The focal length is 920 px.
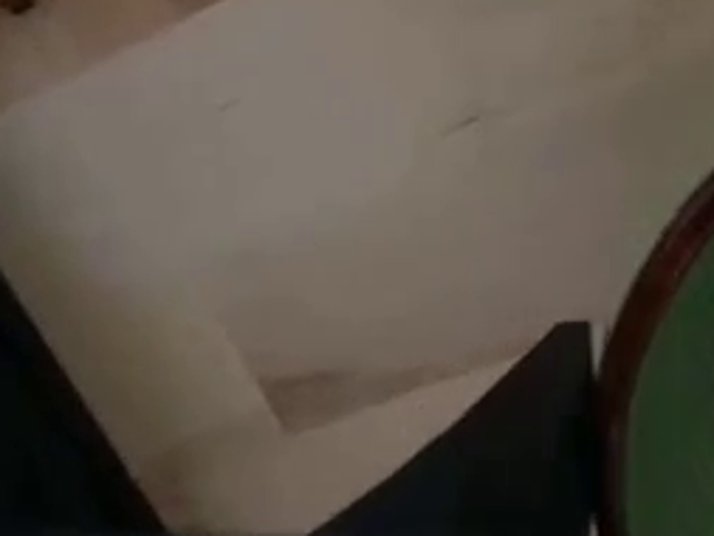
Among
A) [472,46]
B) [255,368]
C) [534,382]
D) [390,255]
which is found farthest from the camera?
[255,368]

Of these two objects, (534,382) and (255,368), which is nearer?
(534,382)

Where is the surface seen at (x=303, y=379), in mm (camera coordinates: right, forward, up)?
(-11, 218, -25)

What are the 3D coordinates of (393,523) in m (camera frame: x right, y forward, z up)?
(0.003, 0.063, -0.017)

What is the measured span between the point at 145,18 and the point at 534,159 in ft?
0.267

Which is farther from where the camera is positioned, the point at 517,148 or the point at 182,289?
the point at 182,289

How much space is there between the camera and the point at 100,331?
0.226 meters

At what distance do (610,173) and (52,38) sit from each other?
115 mm

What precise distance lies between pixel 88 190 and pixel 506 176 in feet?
0.292

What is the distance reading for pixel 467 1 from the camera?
172mm

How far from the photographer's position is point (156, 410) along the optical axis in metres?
0.231

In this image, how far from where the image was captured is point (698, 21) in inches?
6.36

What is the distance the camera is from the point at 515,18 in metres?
0.171

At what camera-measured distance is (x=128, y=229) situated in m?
0.213

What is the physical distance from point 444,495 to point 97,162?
0.158 meters

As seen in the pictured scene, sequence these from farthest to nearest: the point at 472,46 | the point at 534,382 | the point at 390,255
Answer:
the point at 390,255, the point at 472,46, the point at 534,382

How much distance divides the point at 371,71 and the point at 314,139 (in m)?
0.019

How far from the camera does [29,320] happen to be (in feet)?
0.734

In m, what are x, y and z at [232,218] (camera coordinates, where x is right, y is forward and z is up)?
(-0.025, 0.205, 0.011)

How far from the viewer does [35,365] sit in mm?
222

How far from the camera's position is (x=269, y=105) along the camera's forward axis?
0.630 feet

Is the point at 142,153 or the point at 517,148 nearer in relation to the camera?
the point at 517,148

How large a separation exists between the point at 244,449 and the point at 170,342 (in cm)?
3.1
